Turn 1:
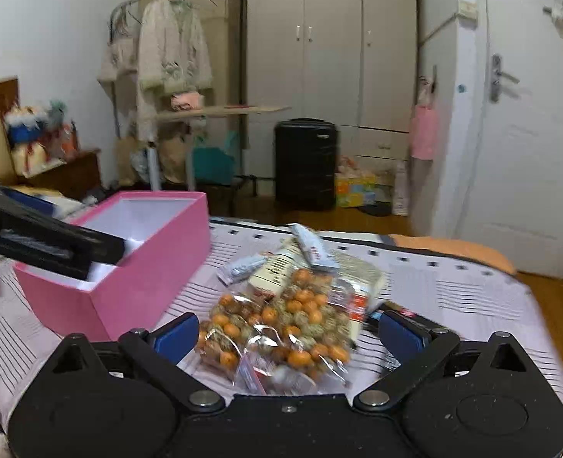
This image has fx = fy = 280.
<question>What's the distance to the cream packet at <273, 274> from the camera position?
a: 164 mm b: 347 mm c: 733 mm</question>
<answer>b</answer>
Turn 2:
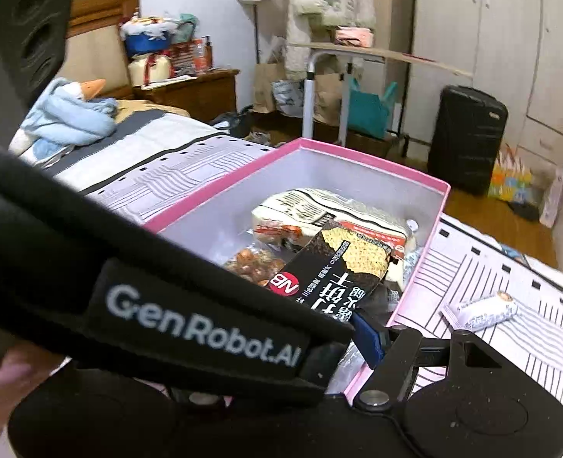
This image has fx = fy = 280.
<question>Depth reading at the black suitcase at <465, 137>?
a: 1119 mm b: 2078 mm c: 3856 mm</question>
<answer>a</answer>
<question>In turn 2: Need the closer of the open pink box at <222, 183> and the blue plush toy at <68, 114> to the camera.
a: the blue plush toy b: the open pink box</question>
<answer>b</answer>
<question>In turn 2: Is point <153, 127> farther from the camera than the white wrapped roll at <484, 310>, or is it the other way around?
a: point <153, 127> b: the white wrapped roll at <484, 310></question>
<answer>a</answer>
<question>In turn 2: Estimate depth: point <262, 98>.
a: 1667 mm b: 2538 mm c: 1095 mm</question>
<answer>a</answer>
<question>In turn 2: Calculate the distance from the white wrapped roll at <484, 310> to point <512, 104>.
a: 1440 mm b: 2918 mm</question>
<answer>a</answer>
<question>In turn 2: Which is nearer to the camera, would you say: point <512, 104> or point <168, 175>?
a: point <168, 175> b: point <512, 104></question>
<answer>a</answer>
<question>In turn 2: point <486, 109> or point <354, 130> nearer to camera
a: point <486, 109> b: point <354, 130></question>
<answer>a</answer>
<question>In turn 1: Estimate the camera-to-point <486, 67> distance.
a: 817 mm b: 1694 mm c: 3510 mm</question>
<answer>a</answer>
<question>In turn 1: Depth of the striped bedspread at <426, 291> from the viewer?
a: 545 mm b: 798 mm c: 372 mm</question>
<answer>c</answer>
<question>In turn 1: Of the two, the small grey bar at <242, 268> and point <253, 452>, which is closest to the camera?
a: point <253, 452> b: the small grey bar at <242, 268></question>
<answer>a</answer>
